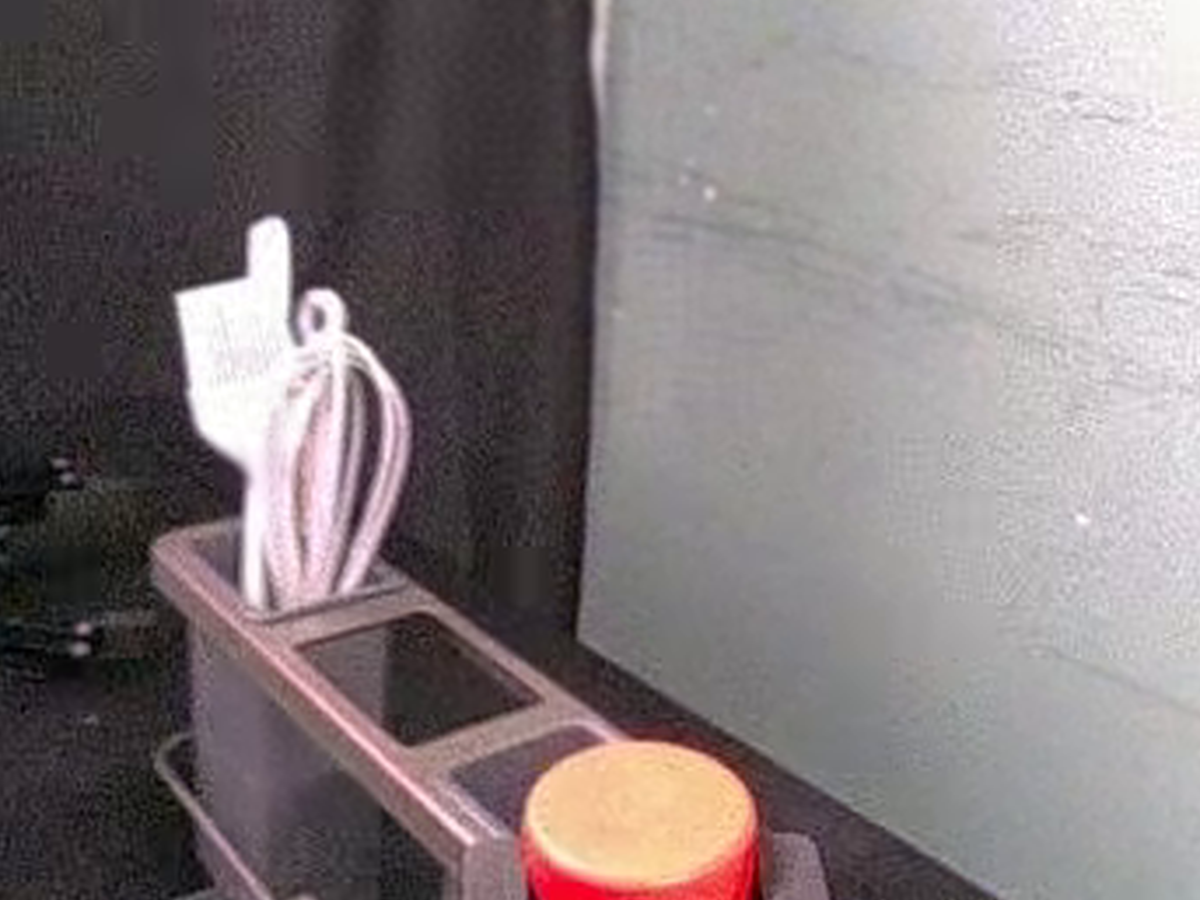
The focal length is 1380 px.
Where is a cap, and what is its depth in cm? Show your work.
Position in the image: (645, 884)
Edge pixels: (526, 885), (760, 885)
Apparent span = 760 − 526 = 234 px
True span ≈ 2.4 cm
Distance from the camera = focal length × true span ÷ apparent span = 1380 × 2.4 ÷ 234 = 14.2 cm
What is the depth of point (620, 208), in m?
1.07
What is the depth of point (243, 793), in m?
0.43
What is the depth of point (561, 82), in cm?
103.8
